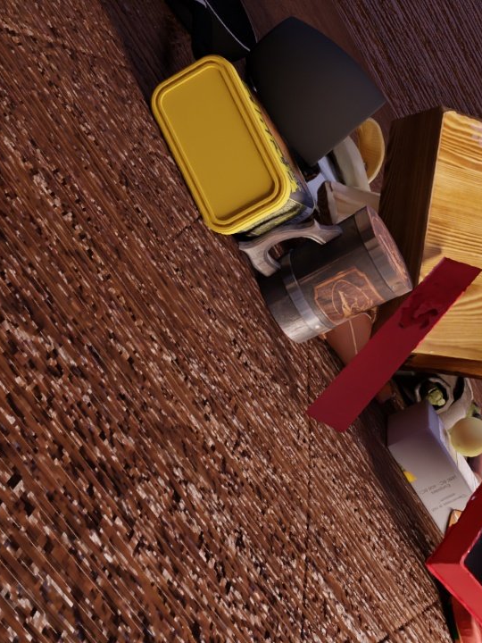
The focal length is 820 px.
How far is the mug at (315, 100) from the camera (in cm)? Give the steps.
Edges: (265, 34), (349, 135)
Actual size: about 11.0 cm
Size in pixels = sqrt((349 - 265)^2 + (135 - 34)^2) = 131 px
Depth = focal length * actual size / size in pixels = 820 * 11.0 / 131 = 68.9 cm
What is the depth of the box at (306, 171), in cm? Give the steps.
Edges: (248, 81), (320, 209)
Actual size: about 18.5 cm
Size in pixels = sqrt((320 - 248)^2 + (209 - 81)^2) = 147 px
Depth = focal length * actual size / size in pixels = 820 * 18.5 / 147 = 103.2 cm
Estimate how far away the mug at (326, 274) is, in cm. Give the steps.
Edges: (268, 311), (395, 244)
Actual size: about 12.0 cm
Size in pixels = sqrt((395 - 268)^2 + (311 - 244)^2) = 144 px
Depth = focal length * actual size / size in pixels = 820 * 12.0 / 144 = 68.3 cm
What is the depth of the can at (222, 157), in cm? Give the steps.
Edges: (188, 66), (270, 230)
Actual size: about 15.1 cm
Size in pixels = sqrt((270 - 188)^2 + (230 - 66)^2) = 183 px
Depth = focal length * actual size / size in pixels = 820 * 15.1 / 183 = 67.7 cm
